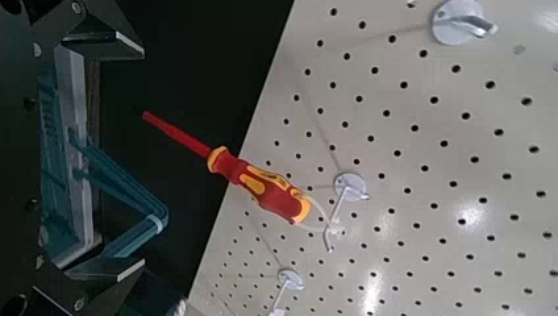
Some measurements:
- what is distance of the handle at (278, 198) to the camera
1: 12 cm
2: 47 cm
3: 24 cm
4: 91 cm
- 3
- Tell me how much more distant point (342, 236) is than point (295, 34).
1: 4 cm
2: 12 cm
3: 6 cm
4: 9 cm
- 3
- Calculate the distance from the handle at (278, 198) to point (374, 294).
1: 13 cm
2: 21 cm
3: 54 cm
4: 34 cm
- 2
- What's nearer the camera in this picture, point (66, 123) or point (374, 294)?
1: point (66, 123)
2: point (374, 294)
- 1
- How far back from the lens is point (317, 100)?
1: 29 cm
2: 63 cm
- 1
